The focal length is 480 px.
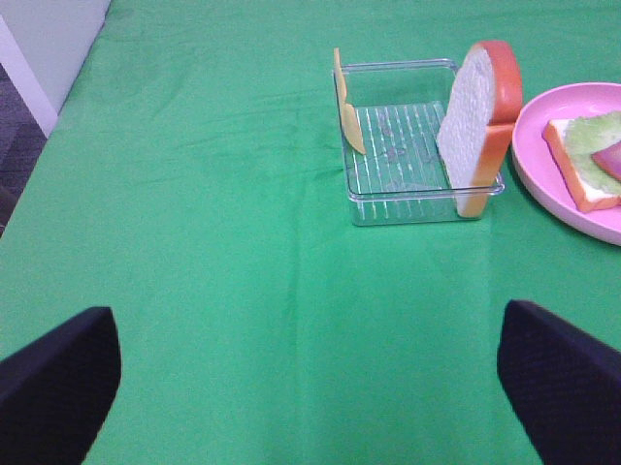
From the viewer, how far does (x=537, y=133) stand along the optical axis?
0.507m

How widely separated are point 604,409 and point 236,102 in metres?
0.529

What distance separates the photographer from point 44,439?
0.089 meters

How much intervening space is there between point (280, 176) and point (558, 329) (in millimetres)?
402

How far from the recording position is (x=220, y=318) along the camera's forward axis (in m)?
0.391

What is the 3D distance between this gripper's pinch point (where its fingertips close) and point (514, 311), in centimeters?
5.0

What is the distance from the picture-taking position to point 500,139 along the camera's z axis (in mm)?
373

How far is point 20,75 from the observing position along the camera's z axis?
1.703 ft

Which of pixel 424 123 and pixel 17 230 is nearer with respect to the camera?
pixel 17 230

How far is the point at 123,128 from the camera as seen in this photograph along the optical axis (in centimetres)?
54.4

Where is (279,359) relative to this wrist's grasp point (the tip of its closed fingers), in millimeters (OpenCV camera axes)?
(-22, 82, 247)

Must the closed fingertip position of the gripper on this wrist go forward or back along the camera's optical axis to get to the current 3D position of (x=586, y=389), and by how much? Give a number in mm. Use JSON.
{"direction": "back", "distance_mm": 32}

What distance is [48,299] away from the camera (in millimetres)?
408

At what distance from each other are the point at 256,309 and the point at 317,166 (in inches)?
6.78

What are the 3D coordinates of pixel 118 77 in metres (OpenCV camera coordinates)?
(-0.239, -0.169, 0.608)

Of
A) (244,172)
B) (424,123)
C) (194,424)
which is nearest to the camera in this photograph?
(194,424)

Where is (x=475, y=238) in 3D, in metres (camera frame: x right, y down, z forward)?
(0.150, 0.025, 0.433)

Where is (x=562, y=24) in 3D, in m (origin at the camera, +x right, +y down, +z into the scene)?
(0.339, -0.250, 0.646)

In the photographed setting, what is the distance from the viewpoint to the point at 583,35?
629mm

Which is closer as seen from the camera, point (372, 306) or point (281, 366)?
point (281, 366)

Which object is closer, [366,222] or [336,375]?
[336,375]

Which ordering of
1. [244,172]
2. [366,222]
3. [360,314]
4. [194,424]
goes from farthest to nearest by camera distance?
[244,172], [366,222], [360,314], [194,424]

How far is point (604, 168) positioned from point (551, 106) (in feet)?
0.339

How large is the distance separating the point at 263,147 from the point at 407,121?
0.534 ft

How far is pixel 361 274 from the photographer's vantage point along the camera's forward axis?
16.25 inches

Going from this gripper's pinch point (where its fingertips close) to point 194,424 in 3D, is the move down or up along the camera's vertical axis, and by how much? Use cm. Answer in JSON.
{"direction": "down", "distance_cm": 11.9}

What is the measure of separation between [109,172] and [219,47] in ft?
0.800
